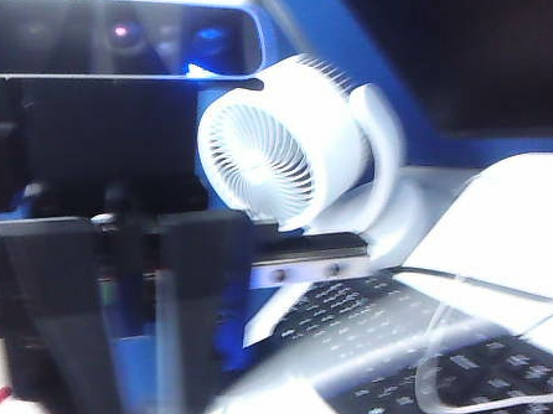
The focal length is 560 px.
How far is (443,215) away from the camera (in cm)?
76.8

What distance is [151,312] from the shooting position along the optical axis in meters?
0.18

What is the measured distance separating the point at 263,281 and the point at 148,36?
8.8cm

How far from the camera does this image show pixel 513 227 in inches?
24.09

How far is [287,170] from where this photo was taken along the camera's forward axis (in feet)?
2.29

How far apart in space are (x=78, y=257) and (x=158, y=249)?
2.7 cm

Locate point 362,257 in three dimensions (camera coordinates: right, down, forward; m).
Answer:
(0.030, 0.017, 0.199)

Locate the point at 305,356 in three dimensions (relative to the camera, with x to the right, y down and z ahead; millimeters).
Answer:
(32, 165, 632)

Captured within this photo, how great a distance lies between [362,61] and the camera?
0.77 metres

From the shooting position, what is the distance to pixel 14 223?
0.15 meters

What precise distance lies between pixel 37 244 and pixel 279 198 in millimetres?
582

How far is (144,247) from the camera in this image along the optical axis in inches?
6.60

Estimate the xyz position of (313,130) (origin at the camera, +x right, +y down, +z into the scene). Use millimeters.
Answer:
(43, -89, 659)

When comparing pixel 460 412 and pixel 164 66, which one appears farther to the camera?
pixel 460 412

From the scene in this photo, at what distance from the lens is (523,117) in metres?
0.46

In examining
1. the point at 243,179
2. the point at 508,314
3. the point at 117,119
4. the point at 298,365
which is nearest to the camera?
the point at 117,119

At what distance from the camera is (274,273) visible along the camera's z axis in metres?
0.19

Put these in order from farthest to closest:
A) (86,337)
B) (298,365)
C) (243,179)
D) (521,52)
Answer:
(243,179)
(298,365)
(521,52)
(86,337)

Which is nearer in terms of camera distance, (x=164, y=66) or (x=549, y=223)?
(x=164, y=66)

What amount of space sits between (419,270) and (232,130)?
11.05 inches

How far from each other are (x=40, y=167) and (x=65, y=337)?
58mm

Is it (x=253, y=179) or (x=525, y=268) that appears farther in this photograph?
(x=253, y=179)

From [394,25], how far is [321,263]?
0.33m
